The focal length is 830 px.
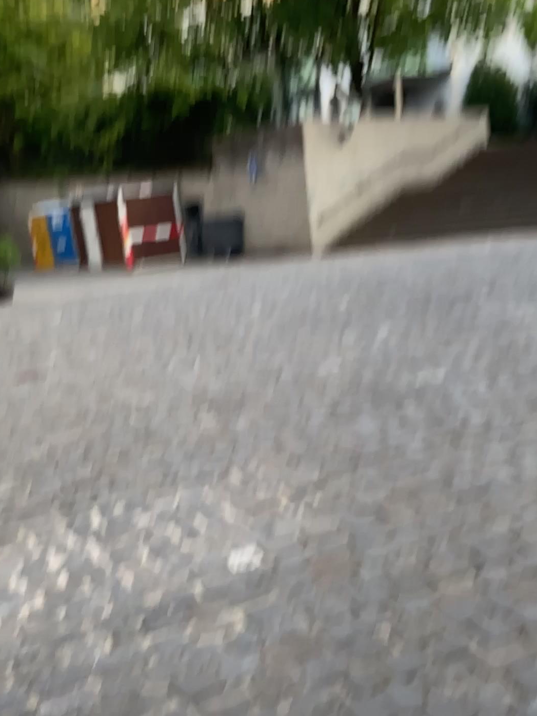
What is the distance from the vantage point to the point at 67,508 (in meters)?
4.02

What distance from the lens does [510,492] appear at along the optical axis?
3417mm

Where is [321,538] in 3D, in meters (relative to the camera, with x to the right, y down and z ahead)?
(0.21, 0.70, 3.19)

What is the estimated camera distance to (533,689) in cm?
215

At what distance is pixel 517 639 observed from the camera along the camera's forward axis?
2369 mm

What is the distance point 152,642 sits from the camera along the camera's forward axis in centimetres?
261

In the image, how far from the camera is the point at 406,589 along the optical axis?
8.91 feet

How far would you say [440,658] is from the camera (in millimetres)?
2324

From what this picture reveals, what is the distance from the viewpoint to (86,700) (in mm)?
2352

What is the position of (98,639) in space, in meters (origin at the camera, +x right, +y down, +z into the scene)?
(-0.56, 0.93, 2.68)

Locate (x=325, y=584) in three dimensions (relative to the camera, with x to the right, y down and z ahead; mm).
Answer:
(196, 783, 2817)

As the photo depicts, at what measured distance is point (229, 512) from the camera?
11.9 feet
